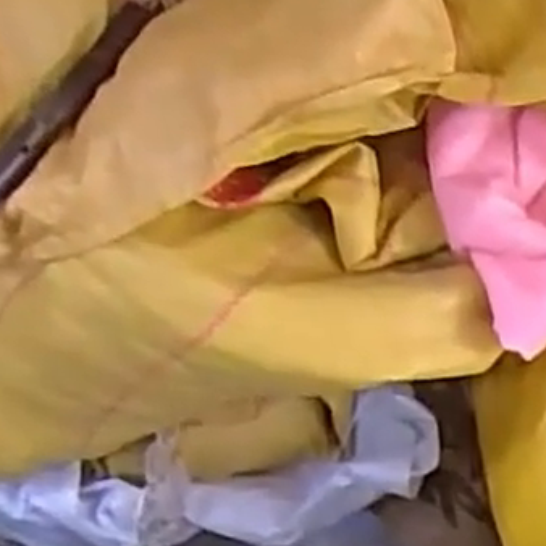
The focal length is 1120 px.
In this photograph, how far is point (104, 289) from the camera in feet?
1.809

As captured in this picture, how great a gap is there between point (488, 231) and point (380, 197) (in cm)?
6.1

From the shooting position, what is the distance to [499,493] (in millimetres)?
586

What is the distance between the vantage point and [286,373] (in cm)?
54.7

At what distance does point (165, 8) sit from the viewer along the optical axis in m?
0.570

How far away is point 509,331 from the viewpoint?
0.539 m

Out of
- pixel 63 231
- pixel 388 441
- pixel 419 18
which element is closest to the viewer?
pixel 419 18

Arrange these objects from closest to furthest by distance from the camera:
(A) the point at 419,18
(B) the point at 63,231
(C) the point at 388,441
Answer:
1. (A) the point at 419,18
2. (B) the point at 63,231
3. (C) the point at 388,441

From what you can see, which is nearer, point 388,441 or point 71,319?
point 71,319

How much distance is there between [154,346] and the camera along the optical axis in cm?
55.4

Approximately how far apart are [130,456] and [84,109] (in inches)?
8.42

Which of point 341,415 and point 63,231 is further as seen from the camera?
point 341,415

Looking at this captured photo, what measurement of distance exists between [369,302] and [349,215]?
0.052 meters

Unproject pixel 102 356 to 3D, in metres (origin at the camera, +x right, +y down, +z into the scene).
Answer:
(-0.083, 0.040, 0.567)

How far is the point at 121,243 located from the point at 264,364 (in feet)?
0.290

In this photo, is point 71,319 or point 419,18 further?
point 71,319

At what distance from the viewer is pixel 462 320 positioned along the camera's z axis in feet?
1.791

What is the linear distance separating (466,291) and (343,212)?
73 millimetres

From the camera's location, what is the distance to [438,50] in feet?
1.618

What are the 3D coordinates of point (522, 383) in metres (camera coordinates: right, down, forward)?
(0.132, 0.059, 0.590)

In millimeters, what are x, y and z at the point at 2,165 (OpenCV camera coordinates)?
(-129, -52, 552)

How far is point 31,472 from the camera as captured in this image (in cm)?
65.6

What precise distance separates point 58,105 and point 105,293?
99mm
